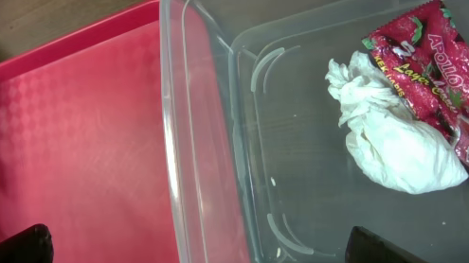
The distance from the camera to the red snack wrapper seen at (425, 59) comes out to 7 inches.
In the wrist camera image, pointing straight at the red snack wrapper seen at (425, 59) requires the gripper to move up.
The off-center distance of the white tissue seen at (401, 150) from the gripper centerline is 4 inches to the right.
I need to move sideways to line up with the red snack wrapper seen at (425, 59), and the move is 5 inches to the right.
The picture puts the white tissue seen at (401, 150) at a depth of 6 inches.
